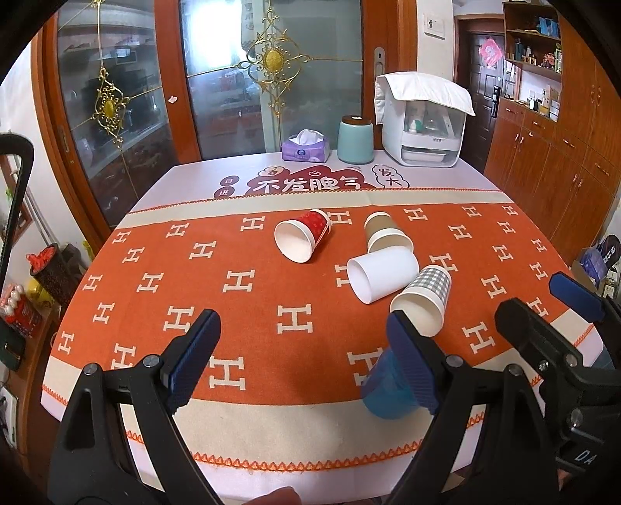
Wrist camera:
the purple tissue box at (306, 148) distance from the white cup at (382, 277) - 20.2 inches
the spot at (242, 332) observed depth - 11.7 inches
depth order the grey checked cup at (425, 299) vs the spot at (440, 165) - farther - the spot at (440, 165)
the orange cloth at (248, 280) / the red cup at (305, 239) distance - 4.3 inches
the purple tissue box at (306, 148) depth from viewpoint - 26.6 inches
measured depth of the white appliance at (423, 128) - 23.5 inches
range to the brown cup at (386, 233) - 13.2 inches
